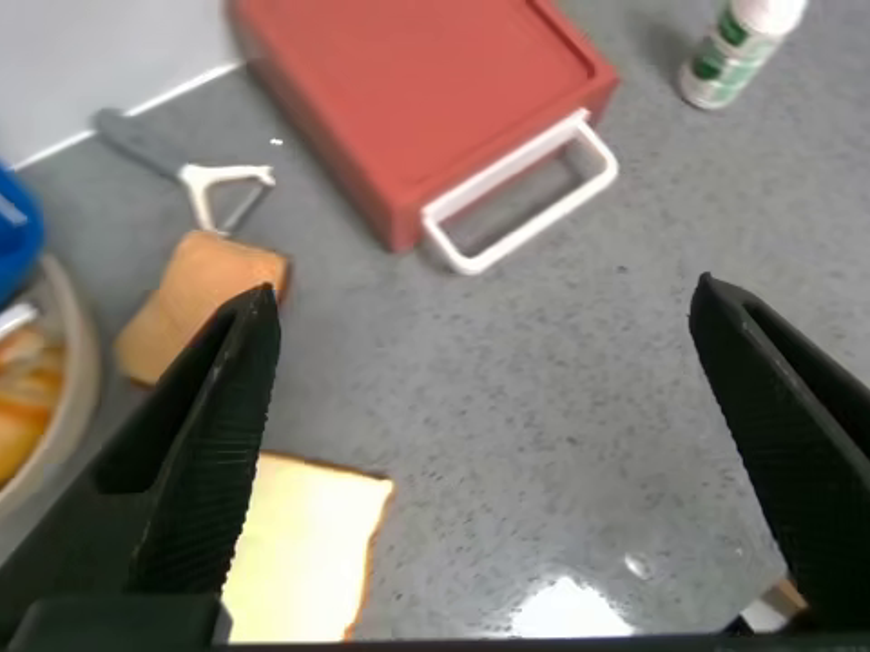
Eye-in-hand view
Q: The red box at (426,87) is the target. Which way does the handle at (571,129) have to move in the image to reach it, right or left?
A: Left
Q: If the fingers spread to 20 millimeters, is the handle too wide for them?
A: Yes
